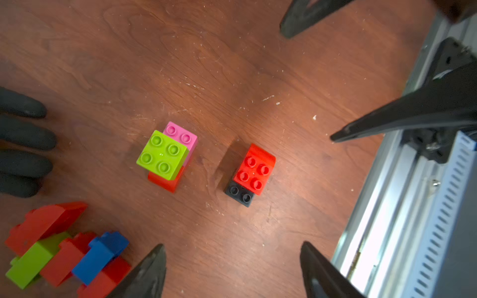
Which border of the frame, right or left, lies furthest from the lime green brick @ (x=163, y=156)?
a. right
b. left
a.
Imagine wiping the image blank with a sideways stroke beginning at the left border. Does the blue brick @ (x=108, y=245) vanish ahead of the centre point?
a. no
b. yes
b.
If the camera swivels sideways, in which direction, right or left, does the blue brick @ (x=108, y=245) get centred before it is lost?
a. right
b. left
b.
